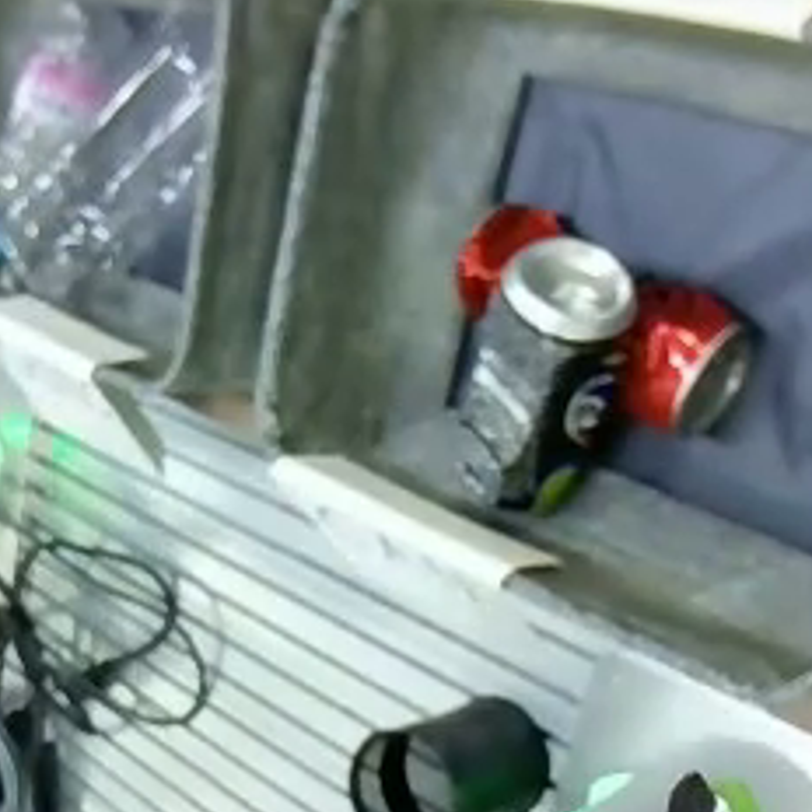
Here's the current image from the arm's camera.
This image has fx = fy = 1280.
would the dark can @ [537, 411] be more than 0.027 m across
True or false?
True.
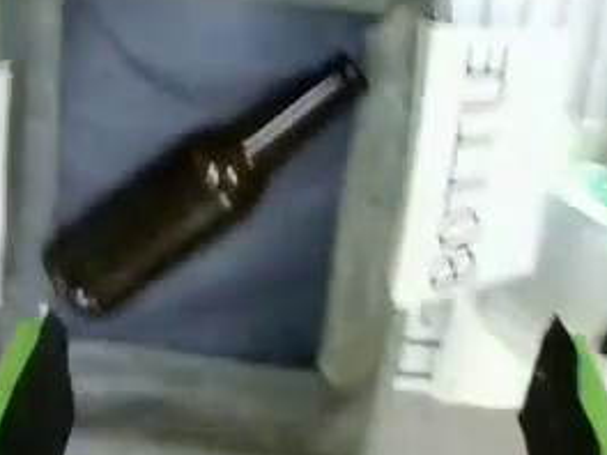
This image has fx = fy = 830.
would the brown bottle @ [203, 184] be more than 0.1 m across
True or false?
False.
